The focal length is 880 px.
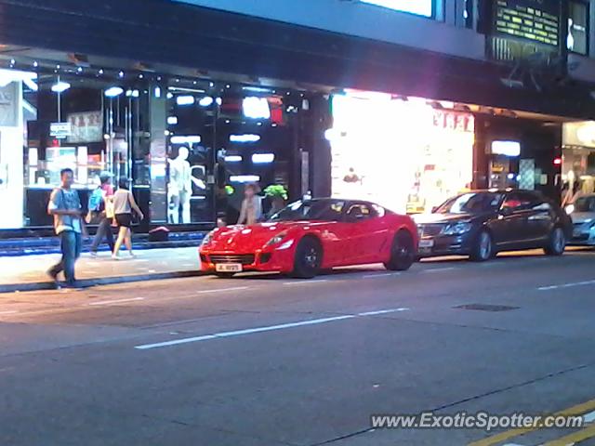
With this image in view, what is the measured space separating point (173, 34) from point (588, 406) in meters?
15.2

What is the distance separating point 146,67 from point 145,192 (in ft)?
10.9

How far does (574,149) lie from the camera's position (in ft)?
120

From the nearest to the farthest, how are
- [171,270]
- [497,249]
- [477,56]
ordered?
[171,270]
[497,249]
[477,56]

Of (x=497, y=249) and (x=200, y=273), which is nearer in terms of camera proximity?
(x=200, y=273)

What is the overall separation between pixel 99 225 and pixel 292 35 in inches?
283

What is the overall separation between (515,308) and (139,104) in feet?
42.7

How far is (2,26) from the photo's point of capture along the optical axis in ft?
55.2

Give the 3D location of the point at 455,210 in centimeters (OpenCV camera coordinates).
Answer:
(365, -29, 2044)

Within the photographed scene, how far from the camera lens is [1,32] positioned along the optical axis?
55.1ft

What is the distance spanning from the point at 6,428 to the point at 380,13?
22.1 meters

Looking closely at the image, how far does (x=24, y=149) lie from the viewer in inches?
778

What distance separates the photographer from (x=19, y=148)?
19719 millimetres

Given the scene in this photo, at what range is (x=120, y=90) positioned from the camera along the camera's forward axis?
21.4m

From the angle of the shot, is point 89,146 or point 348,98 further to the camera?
point 348,98

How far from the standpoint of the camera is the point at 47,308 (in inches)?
466

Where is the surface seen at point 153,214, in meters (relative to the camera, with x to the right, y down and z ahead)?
(-3.62, -0.22, 22.20)

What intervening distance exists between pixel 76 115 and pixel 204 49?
3.40m

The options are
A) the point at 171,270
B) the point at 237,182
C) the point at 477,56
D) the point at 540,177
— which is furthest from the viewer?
the point at 540,177

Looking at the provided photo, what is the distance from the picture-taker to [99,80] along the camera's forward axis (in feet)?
68.4

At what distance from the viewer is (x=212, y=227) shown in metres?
23.8

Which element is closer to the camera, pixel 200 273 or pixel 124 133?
pixel 200 273

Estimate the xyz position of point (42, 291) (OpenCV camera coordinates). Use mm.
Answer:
(-4160, 1114, 14375)
